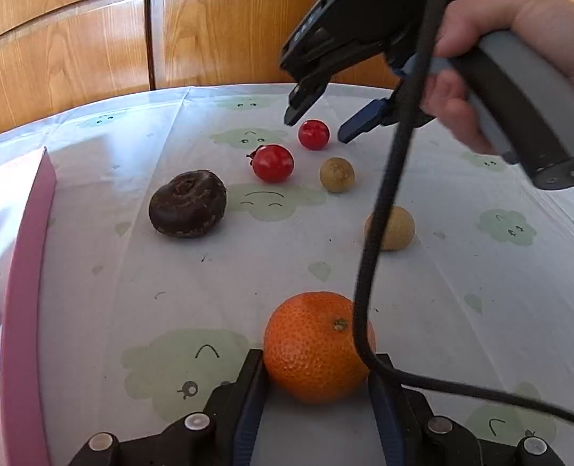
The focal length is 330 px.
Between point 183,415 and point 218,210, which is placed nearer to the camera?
point 183,415

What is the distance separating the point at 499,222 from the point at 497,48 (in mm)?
154

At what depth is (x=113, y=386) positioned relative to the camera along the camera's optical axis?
105mm

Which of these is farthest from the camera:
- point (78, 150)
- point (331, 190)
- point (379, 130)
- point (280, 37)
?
point (280, 37)

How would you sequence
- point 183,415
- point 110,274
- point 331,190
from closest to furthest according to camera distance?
point 183,415, point 110,274, point 331,190

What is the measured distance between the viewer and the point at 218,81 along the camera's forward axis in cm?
43.3

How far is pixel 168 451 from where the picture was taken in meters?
0.059

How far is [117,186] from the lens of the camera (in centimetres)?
21.2

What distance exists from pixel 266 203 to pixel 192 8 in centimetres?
34.7

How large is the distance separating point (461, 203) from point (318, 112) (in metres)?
0.184

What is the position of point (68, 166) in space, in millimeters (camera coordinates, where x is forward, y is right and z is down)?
(237, -191, -63)

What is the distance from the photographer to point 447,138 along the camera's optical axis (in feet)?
1.069

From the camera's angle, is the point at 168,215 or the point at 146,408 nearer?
the point at 146,408

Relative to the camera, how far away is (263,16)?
1.244 feet

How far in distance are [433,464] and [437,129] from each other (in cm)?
36.6

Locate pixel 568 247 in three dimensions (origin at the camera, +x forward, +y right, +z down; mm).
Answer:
(196, 230, 3)

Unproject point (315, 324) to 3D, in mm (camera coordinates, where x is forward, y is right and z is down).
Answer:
(98, 9, 28)

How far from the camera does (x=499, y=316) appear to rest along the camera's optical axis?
0.462 feet

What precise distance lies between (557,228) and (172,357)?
0.306 metres

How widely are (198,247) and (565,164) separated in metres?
0.168

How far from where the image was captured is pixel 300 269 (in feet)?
0.529

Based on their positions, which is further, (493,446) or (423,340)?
(423,340)

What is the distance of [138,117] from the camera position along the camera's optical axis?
31.6cm
